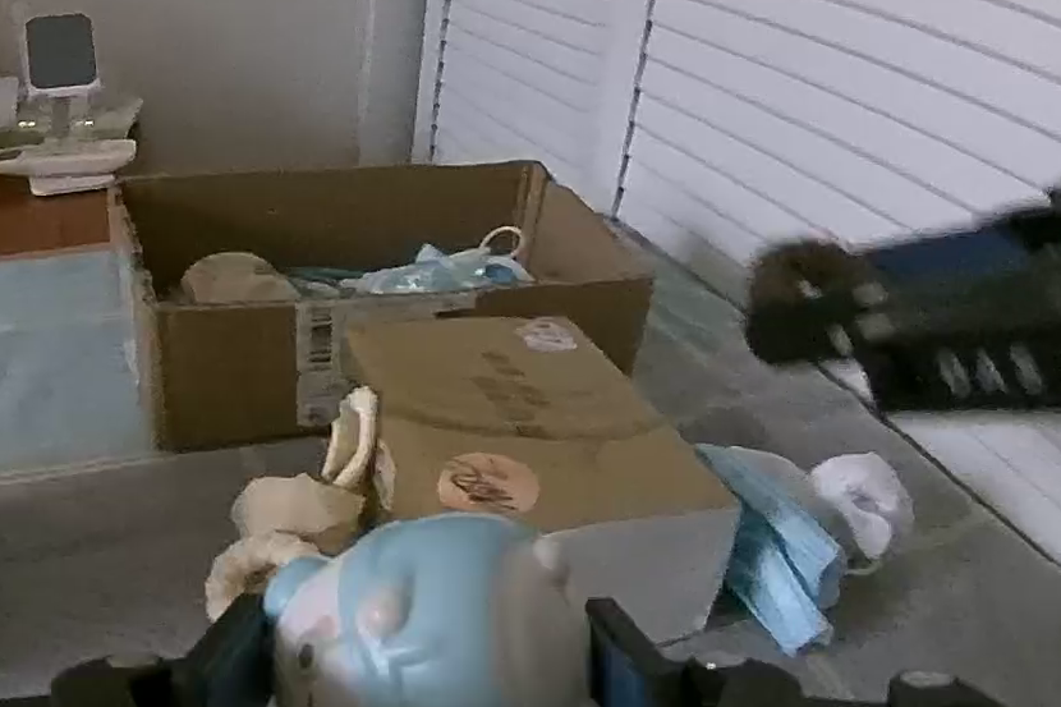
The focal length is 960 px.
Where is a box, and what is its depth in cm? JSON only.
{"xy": [258, 371], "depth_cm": 36.8}
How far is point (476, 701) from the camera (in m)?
0.115
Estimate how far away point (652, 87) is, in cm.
62.5
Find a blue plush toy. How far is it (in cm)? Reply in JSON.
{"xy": [436, 648], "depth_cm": 11.7}
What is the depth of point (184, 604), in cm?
30.8
